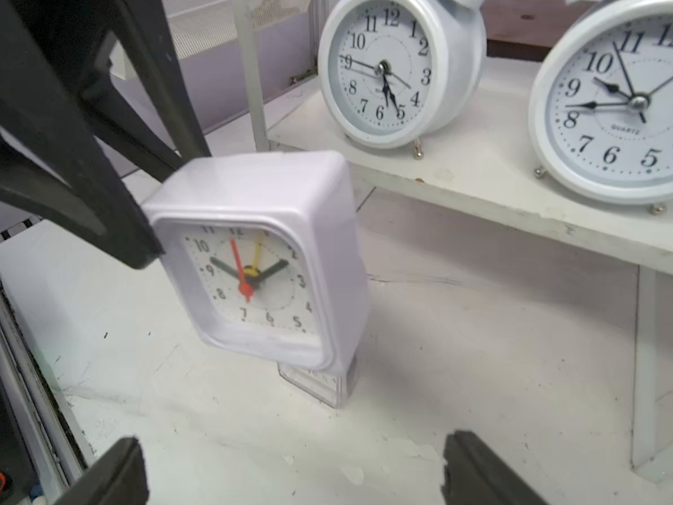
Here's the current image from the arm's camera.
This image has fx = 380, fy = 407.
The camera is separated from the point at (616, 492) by 27.2 cm.
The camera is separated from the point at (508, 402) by 31.1 cm.
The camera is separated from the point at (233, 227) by 10.1 cm.
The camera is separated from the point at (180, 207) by 10.2 cm.
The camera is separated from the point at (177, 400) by 30.5 cm.
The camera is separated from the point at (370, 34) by 21.2 cm.
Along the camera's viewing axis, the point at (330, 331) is 11.1 cm out.
